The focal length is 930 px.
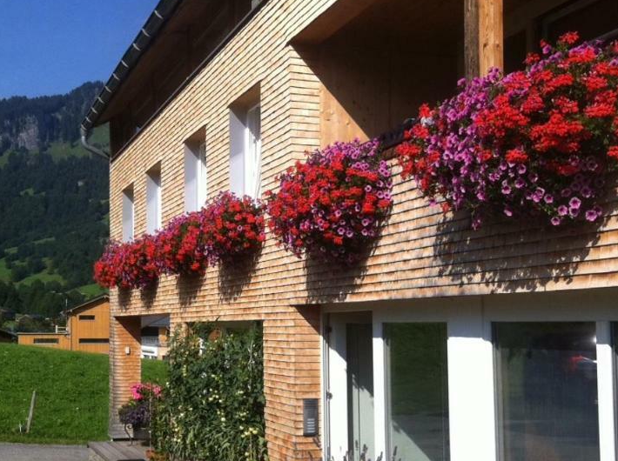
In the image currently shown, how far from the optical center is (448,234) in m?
6.14

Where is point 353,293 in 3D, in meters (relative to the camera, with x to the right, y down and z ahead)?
(0.36, 0.51, 7.57)

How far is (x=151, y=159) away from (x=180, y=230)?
3771mm

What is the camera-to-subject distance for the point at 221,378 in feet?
33.9

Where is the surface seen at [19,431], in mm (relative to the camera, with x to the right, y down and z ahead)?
(-8015, 5576, 25259)

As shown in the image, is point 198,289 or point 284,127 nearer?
point 284,127

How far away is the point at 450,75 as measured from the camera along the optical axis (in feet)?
31.9

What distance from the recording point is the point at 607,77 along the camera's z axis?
4.41m

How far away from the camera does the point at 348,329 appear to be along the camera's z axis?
28.4ft

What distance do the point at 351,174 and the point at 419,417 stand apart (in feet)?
6.39

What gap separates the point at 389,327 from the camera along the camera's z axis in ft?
25.0

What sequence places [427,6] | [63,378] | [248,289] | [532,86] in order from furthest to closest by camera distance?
[63,378]
[248,289]
[427,6]
[532,86]

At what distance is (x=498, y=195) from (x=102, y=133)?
1620cm

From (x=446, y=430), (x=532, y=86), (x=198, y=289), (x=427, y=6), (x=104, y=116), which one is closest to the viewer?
(x=532, y=86)

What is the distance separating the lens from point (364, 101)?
29.9 ft

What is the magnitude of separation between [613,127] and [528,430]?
7.04 ft

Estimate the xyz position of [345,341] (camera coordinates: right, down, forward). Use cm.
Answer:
(34, 103, 865)

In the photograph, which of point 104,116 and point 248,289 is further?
point 104,116

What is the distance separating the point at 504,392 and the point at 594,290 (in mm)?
1221

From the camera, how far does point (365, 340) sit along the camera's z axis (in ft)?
27.5

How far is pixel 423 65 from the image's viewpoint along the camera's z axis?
9.42 m

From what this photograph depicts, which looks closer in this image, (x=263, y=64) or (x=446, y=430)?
(x=446, y=430)

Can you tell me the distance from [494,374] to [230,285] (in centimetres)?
509
